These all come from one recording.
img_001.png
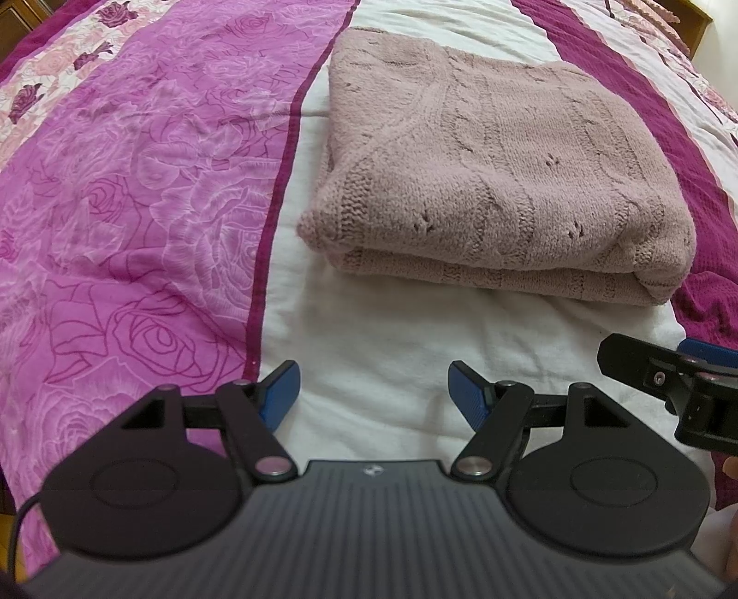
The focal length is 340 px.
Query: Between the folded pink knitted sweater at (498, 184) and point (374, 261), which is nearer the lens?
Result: the folded pink knitted sweater at (498, 184)
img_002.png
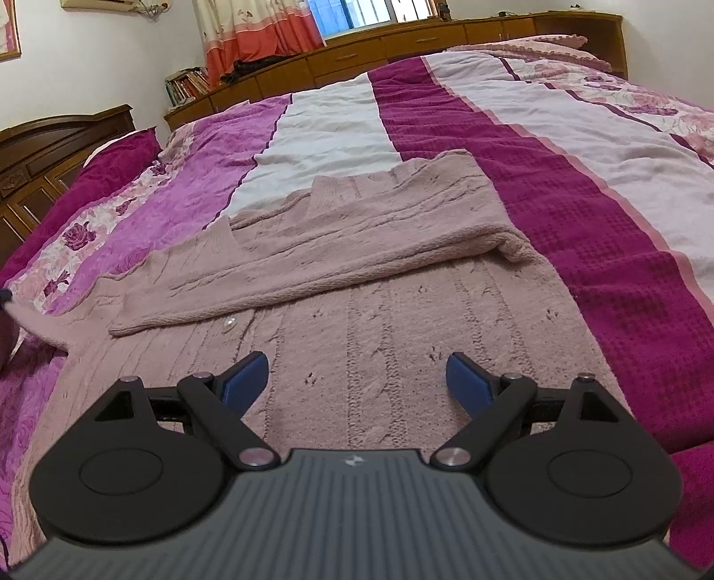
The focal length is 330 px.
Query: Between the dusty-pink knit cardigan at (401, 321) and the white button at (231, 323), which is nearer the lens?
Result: the dusty-pink knit cardigan
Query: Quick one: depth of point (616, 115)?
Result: 35.0 centimetres
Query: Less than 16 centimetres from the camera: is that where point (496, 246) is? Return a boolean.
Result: false
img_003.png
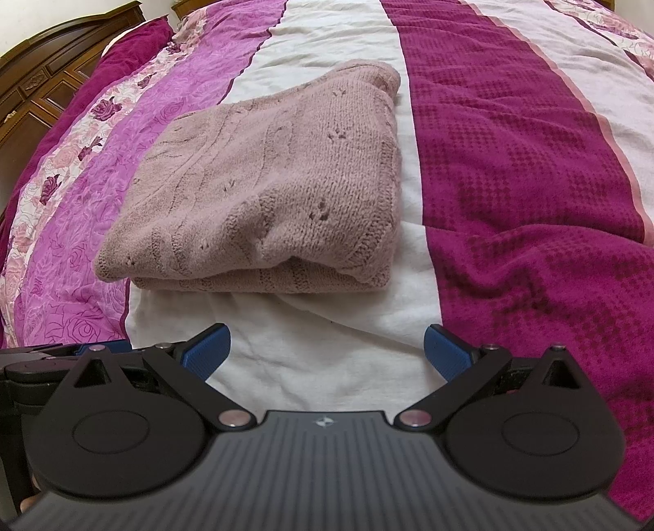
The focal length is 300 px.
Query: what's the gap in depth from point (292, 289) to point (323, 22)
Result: 33.7 centimetres
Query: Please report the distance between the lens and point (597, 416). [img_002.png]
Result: 6.6 centimetres
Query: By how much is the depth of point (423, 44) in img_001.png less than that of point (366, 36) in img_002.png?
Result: 167.1 centimetres
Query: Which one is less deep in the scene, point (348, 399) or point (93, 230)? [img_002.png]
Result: point (348, 399)
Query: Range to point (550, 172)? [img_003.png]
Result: 16.7 centimetres
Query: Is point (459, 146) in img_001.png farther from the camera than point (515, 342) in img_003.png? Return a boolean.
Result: true
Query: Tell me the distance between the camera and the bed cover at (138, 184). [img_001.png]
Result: 19.6 centimetres
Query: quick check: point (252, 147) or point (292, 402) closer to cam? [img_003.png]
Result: point (292, 402)
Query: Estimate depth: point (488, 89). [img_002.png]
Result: 63.0 centimetres
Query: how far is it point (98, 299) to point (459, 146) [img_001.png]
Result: 21.5 centimetres
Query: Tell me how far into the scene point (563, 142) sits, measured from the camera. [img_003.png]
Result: 18.0 centimetres
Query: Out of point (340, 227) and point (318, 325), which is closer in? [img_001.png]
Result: point (340, 227)
